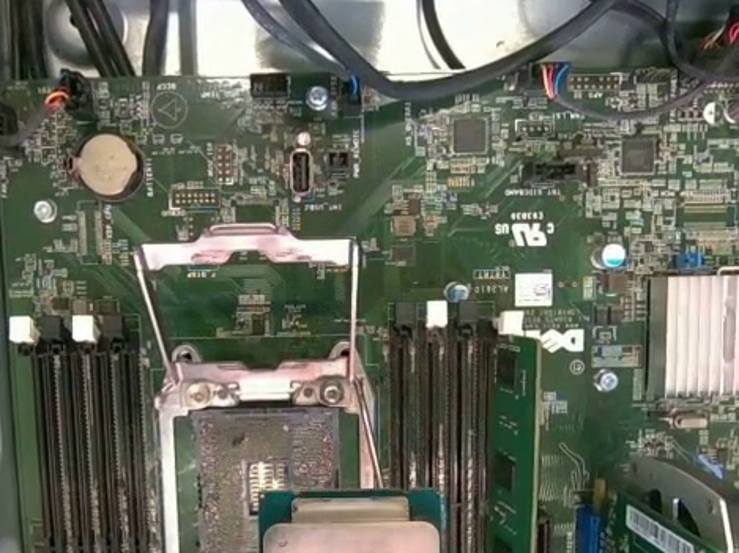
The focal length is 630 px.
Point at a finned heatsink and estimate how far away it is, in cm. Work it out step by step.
Position in the image: (720, 328)
Edge pixels: (721, 274), (721, 394)
Apparent size = 394 − 274 = 120 px
Real size ≈ 4.1 cm
Depth = focal length × real size / apparent size = 630 × 4.1 / 120 = 21.5 cm
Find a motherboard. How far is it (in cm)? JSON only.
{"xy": [538, 312], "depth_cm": 21.9}
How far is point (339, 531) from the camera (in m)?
0.15
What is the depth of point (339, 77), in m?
0.21
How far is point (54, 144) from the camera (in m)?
0.21
